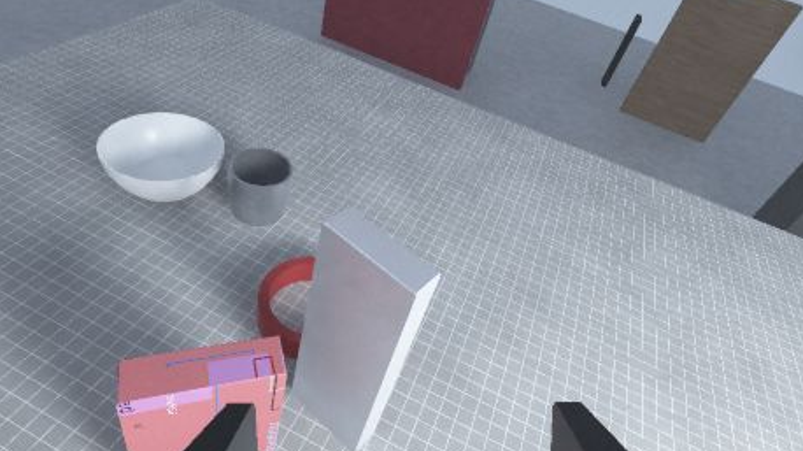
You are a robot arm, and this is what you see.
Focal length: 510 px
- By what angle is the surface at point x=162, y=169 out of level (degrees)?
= 0
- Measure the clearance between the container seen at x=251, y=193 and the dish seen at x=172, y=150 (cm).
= 1.2
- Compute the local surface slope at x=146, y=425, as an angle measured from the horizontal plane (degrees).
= 90
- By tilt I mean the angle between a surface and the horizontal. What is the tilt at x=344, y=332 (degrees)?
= 90
